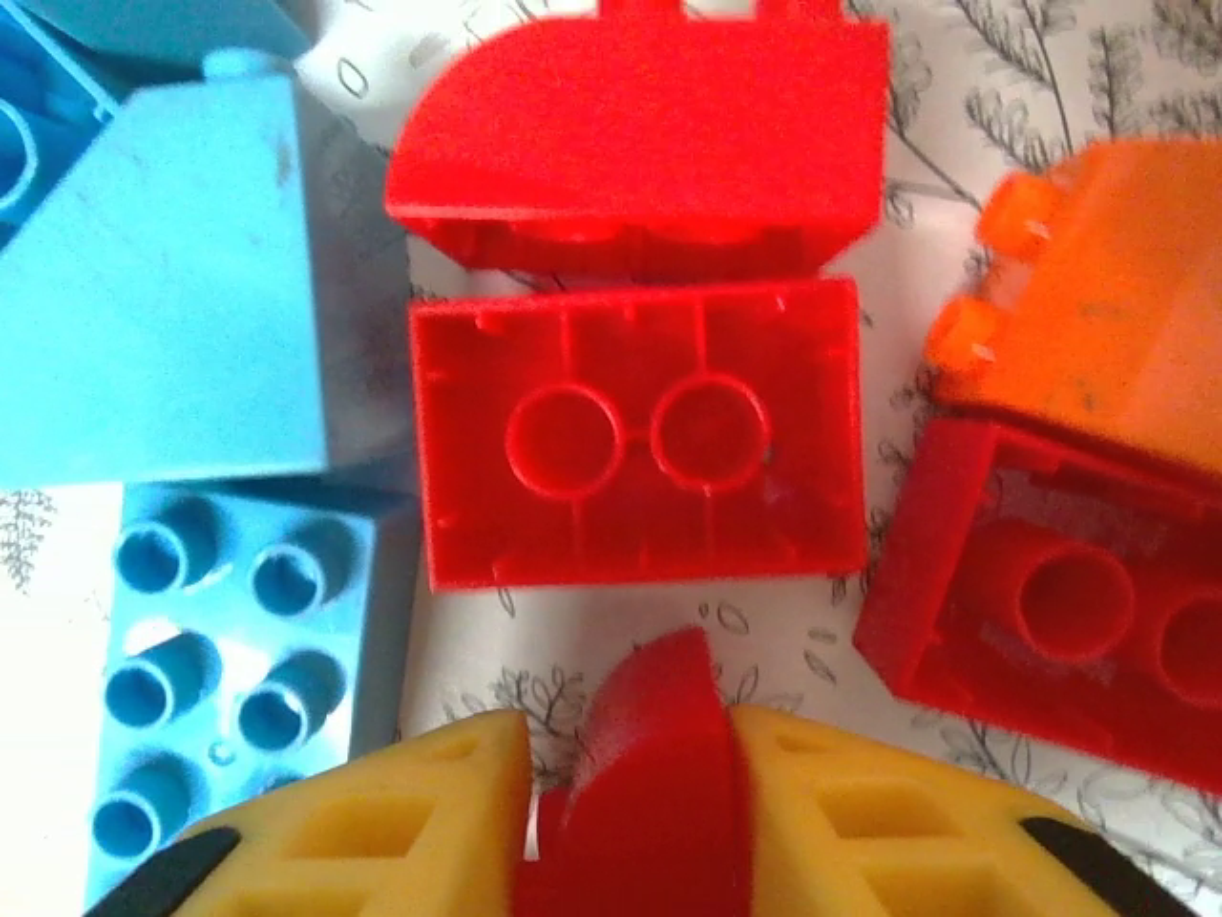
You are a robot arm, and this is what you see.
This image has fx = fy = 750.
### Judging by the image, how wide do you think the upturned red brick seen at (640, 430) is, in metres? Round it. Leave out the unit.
0.03

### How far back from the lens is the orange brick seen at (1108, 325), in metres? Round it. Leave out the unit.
0.08

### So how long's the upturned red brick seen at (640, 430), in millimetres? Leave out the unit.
47

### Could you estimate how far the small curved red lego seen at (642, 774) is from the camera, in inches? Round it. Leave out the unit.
3

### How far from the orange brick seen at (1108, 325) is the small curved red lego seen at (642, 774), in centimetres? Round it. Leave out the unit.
7

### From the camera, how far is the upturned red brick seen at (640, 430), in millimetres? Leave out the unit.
82

